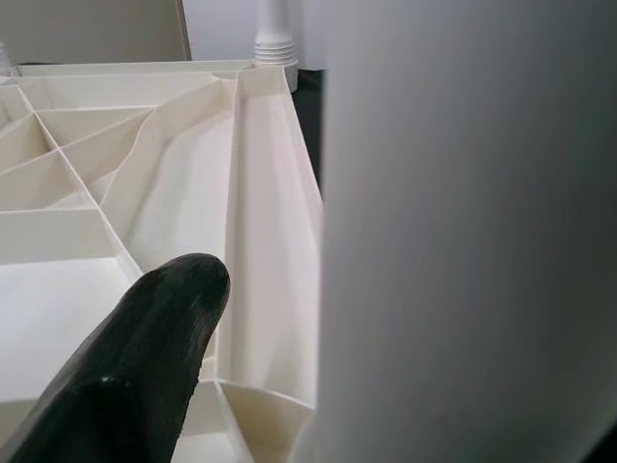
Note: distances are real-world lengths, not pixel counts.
The estimated distance from pixel (501, 339) to pixel (459, 31) is 6.9 centimeters.
The depth of pixel (24, 79) is 38.8 centimeters.
The z-distance from the camera to pixel (441, 226) is 8.7 centimeters.
